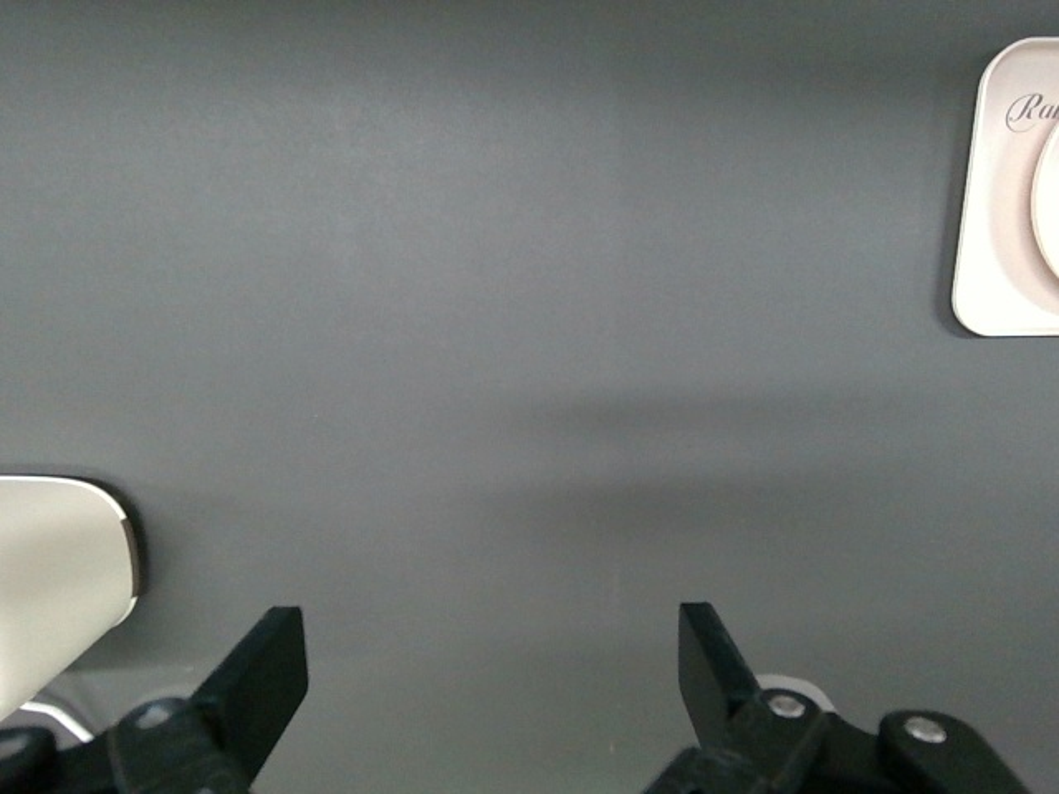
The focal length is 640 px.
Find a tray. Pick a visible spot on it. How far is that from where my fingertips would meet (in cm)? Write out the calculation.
Where the fingertips would meet: pixel (494, 646), depth ≈ 16.4 cm
Tray: pixel (993, 232), depth ≈ 50.8 cm
Ahead = object depth - fingertip depth = 50.8 - 16.4 = 34.4 cm
Right of the fingertips ≈ 37.7 cm
Down from the fingertips ≈ -20.0 cm
Straight-line distance = √(ahead² + right² + down²) = √(34.4² + 37.7² + (-20.0)²) = 54.8 cm
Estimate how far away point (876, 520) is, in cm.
56.2
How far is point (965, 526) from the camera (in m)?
0.566
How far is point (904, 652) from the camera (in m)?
0.591
